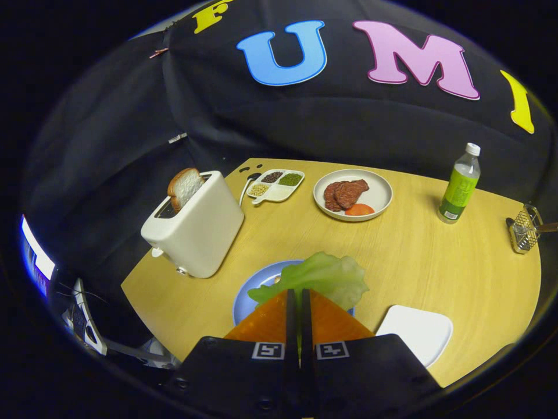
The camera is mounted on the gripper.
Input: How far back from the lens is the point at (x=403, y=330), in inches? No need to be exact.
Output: 7 inches
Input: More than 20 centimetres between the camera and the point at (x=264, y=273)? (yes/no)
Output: yes
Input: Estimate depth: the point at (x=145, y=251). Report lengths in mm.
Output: 777 millimetres
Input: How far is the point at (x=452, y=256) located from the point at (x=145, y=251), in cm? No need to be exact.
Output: 117 centimetres
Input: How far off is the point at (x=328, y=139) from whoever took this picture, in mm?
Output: 605 millimetres
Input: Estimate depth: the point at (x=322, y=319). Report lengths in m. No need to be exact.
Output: 0.09 metres
